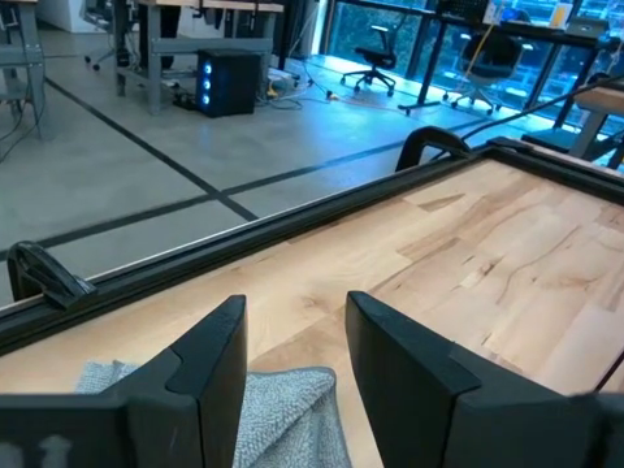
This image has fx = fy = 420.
Q: How far back from the lens is the grey cloth at pixel [278, 397]?
(A) 4.9 inches
(B) 17.6 inches
(C) 9.3 inches
A: C
Q: Robot, how far up or down in your own frame do you need to shift to line up with the grey cloth at pixel [278, 397]?
(A) down 4.3 inches
(B) up 4.3 inches
A: A
